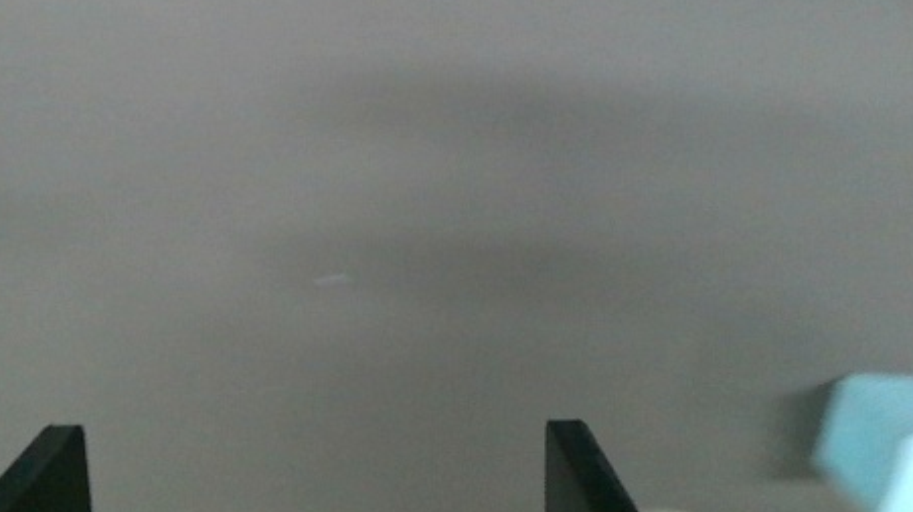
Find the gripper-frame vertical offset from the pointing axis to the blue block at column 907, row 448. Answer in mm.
The gripper should go 109 mm down.
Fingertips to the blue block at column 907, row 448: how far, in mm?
It's 412 mm.
